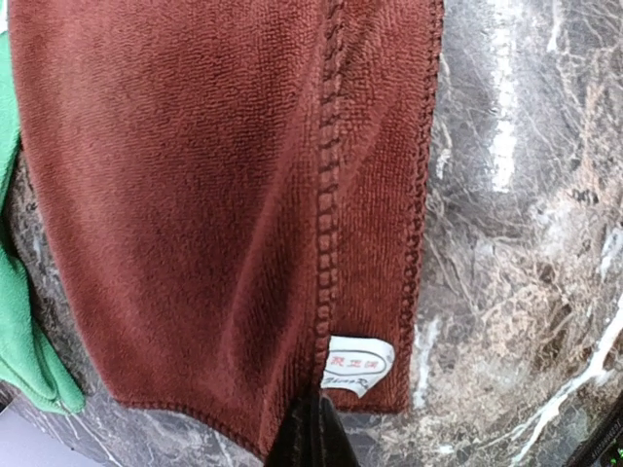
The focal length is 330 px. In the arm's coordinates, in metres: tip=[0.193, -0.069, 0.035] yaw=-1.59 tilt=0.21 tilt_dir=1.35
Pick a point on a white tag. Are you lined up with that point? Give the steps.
White tag: pixel (357, 362)
Going straight down, the gripper lands at: (320, 373)
Gap right in the picture ≈ 0.012 m
Gap up in the picture ≈ 0.005 m
Picture right, in the arm's axes = (cos(yaw), sin(yaw)) = (cos(-1.59), sin(-1.59)) = (-0.019, -1.000)
Picture up, in the arm's axes = (-sin(yaw), cos(yaw)) = (1.000, -0.019)
Move = gap right × picture right + gap up × picture up = 0.012 × (-0.019, -1.000) + 0.005 × (1.000, -0.019) = (0.005, -0.012) m
New position = tip + move = (0.193, -0.069) + (0.005, -0.012) = (0.198, -0.081) m
Length of the move = √(0.005² + (-0.012)²) = 0.013 m
Lined up (within 0.02 m)? 0.013 < 0.02, so yes
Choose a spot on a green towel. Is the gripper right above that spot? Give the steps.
Green towel: pixel (31, 365)
Going straight down, the gripper lands at: (320, 373)
Gap right in the picture ≈ -0.173 m
Gap up in the picture ≈ -0.039 m, ignoring height (the point only appears above the landing spot because of the viewpoint)
Picture right, in the arm's axes = (cos(yaw), sin(yaw)) = (cos(-1.59), sin(-1.59)) = (-0.019, -1.000)
Picture up, in the arm's axes = (-sin(yaw), cos(yaw)) = (1.000, -0.019)
Move = gap right × picture right + gap up × picture up = -0.173 × (-0.019, -1.000) + (-0.039) × (1.000, -0.019) = (-0.036, 0.174) m
New position = tip + move = (0.193, -0.069) + (-0.036, 0.174) = (0.157, 0.105) m
Length of the move = √((-0.036)² + 0.174²) = 0.178 m
Lined up (within 0.02 m)? 0.178 ≥ 0.02, so no
